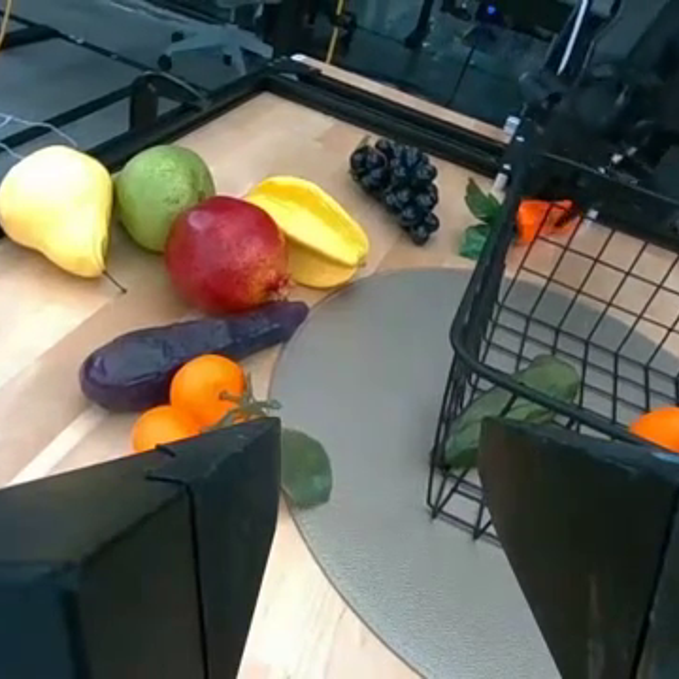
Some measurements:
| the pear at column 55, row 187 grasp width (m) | 0.079 |
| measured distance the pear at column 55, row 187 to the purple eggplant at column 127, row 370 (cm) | 15.9 |
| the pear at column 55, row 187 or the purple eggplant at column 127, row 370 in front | purple eggplant |
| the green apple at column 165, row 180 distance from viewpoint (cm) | 45.6 |
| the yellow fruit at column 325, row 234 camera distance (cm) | 48.8 |
